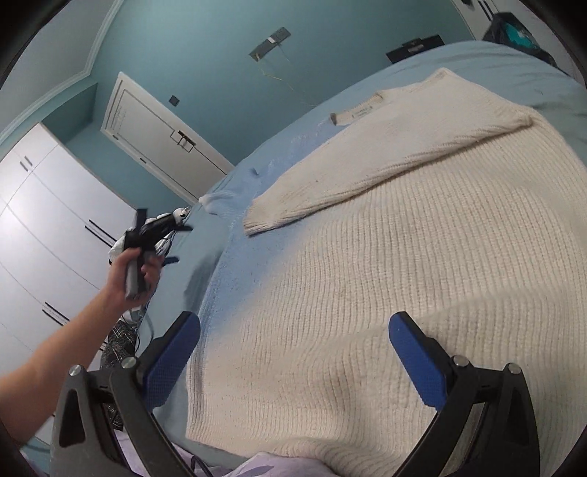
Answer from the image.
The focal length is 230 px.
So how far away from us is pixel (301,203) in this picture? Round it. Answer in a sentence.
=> From where the picture was taken, pixel (301,203) is about 29 cm away.
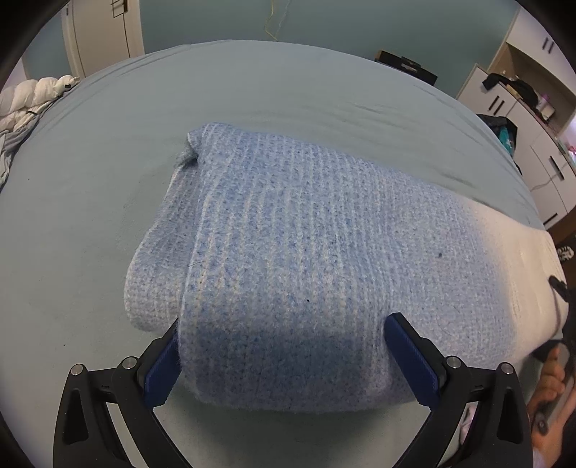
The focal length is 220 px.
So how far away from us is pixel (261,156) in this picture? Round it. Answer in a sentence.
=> From where the picture was taken, pixel (261,156) is about 13 cm away.
